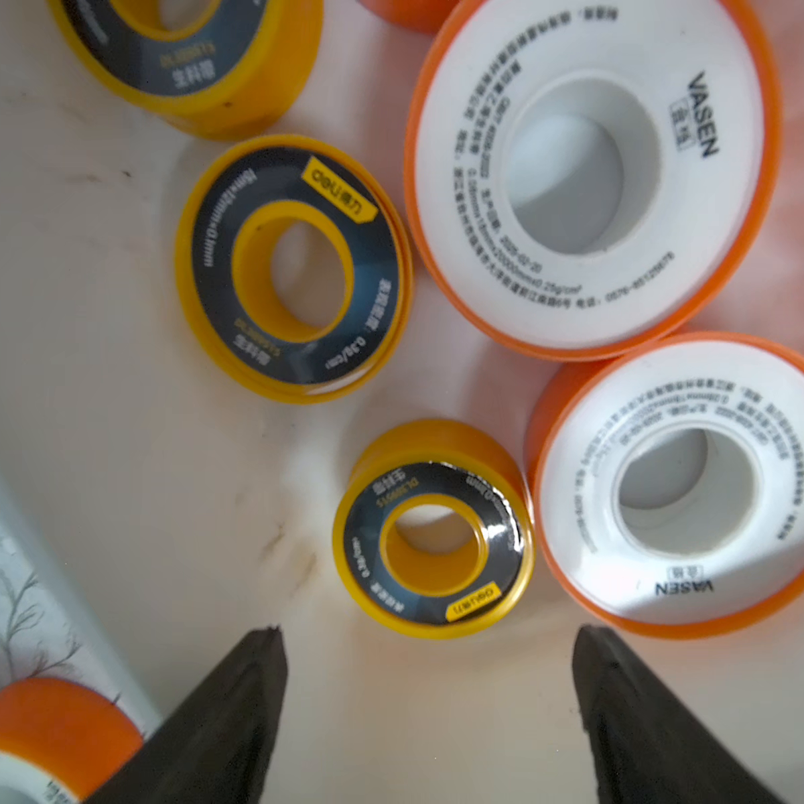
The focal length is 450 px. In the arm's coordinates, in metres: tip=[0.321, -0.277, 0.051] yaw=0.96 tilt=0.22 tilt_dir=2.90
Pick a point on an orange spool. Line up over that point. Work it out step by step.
Orange spool: pixel (50, 738)
Spot straight below the gripper: (451, 575)
Gap right in the image ~ -0.135 m
Gap up in the image ~ -0.069 m
Image right, in the arm's axes = (cos(yaw), sin(yaw)) = (cos(0.96), sin(0.96)) = (0.574, 0.819)
Image up, in the arm's axes = (-sin(yaw), cos(yaw)) = (-0.819, 0.574)
Move = gap right * image right + gap up * image up = -0.135 * (0.574, 0.819) + (-0.069) * (-0.819, 0.574) = (-0.021, -0.150) m
Goal = tip + move = (0.321, -0.277) + (-0.021, -0.150) = (0.300, -0.427) m
Distance to move = sqrt((-0.021)**2 + (-0.150)**2) = 0.151 m
Lined up to begin with (within 0.02 m)? 0.151 >= 0.02, so no
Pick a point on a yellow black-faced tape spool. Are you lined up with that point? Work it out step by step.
Yellow black-faced tape spool: pixel (220, 74)
Spot straight below the gripper: (451, 575)
Gap right in the image ~ -0.048 m
Gap up in the image ~ 0.110 m
Image right, in the arm's axes = (cos(yaw), sin(yaw)) = (cos(0.96), sin(0.96)) = (0.574, 0.819)
Image up, in the arm's axes = (-sin(yaw), cos(yaw)) = (-0.819, 0.574)
Move = gap right * image right + gap up * image up = -0.048 * (0.574, 0.819) + 0.110 * (-0.819, 0.574) = (-0.118, 0.024) m
Goal = tip + move = (0.321, -0.277) + (-0.118, 0.024) = (0.203, -0.253) m
Distance to move = sqrt((-0.118)**2 + 0.024**2) = 0.120 m
Lined up (within 0.02 m)? 0.120 >= 0.02, so no
